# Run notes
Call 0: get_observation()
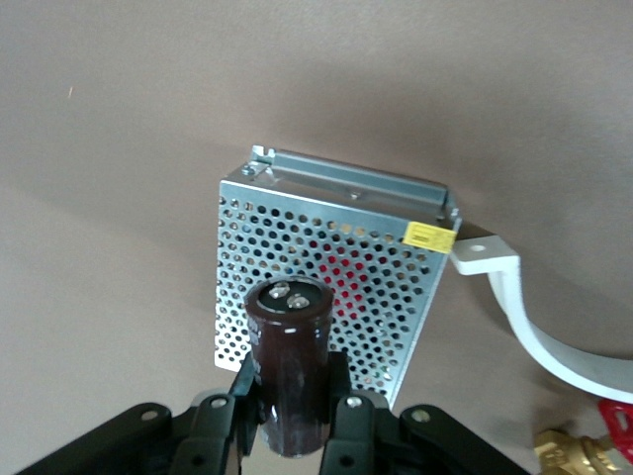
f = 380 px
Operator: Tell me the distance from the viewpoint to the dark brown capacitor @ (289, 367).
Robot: 0.121m
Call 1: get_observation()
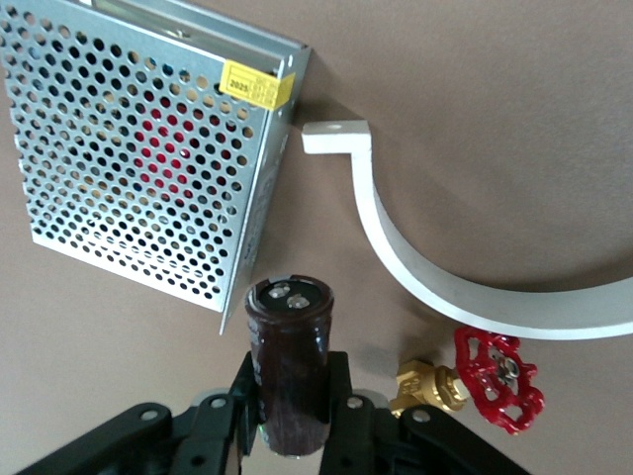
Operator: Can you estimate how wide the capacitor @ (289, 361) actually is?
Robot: 0.025m
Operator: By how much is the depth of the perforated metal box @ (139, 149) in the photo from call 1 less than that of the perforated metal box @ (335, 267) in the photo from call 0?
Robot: 0.026m
